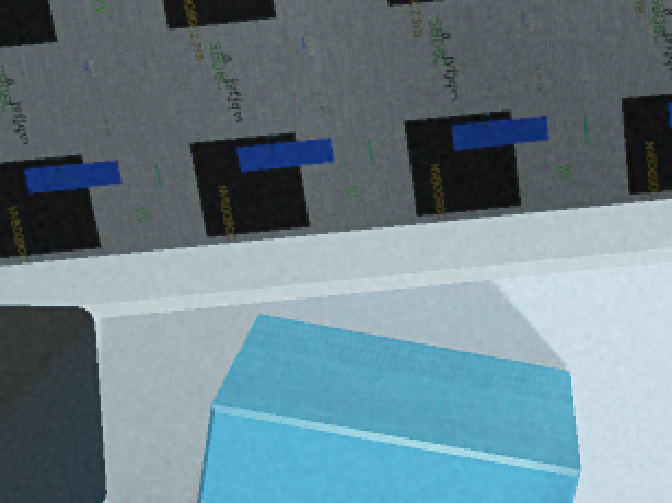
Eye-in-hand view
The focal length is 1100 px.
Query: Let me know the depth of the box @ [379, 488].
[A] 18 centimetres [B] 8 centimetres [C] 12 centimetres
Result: [A]
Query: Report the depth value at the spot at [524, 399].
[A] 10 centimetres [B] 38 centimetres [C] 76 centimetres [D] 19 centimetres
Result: [D]
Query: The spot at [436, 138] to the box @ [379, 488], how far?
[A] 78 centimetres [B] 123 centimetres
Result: [A]
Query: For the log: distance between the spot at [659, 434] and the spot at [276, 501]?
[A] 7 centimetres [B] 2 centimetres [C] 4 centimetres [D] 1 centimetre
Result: [A]
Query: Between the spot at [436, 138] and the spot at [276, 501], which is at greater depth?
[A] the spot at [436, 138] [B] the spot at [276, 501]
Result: [A]
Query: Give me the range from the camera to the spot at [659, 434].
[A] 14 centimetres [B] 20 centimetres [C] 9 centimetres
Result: [B]
